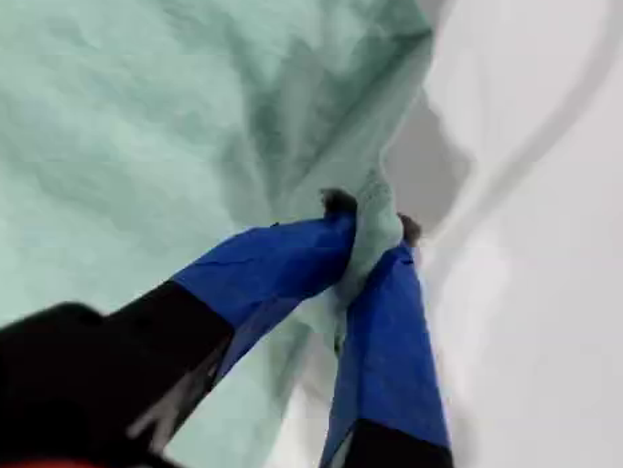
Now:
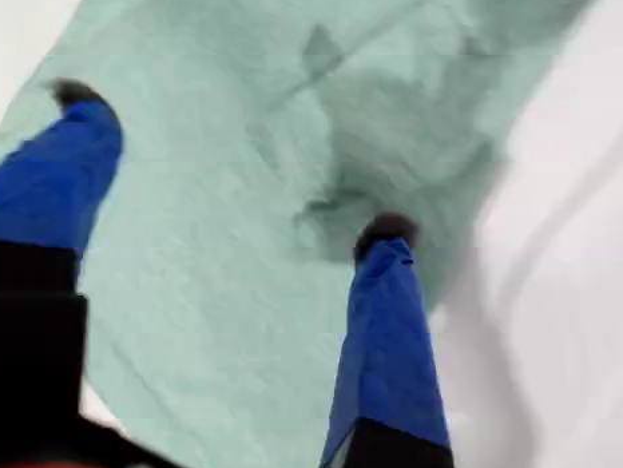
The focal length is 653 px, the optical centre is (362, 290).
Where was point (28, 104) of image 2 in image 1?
out of view
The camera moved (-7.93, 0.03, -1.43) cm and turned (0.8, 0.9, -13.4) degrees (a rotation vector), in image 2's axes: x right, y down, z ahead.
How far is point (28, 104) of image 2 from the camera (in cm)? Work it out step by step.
Match in image 1: out of view, so can't triangulate
Depth by eye: about 43.8 cm
